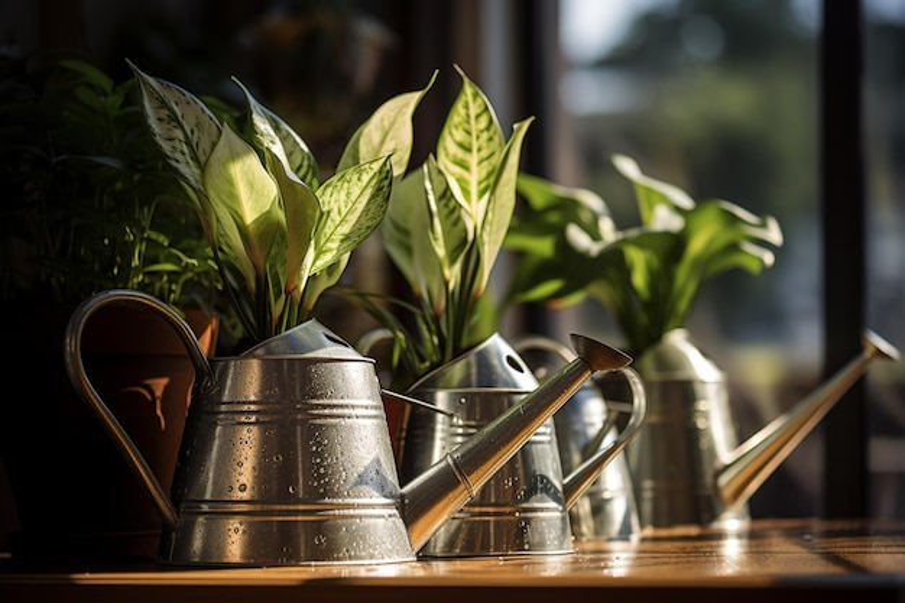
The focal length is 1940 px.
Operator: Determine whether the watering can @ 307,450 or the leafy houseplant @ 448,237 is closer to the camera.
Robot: That's the watering can.
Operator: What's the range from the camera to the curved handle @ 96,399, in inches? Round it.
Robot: About 49 in.
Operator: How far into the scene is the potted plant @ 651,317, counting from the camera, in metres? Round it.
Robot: The depth is 1.82 m.
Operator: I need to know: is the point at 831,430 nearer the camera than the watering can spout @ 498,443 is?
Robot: no
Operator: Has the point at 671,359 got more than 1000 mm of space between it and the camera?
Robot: yes
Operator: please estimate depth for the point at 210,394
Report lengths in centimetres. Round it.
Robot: Roughly 126 cm from the viewpoint.
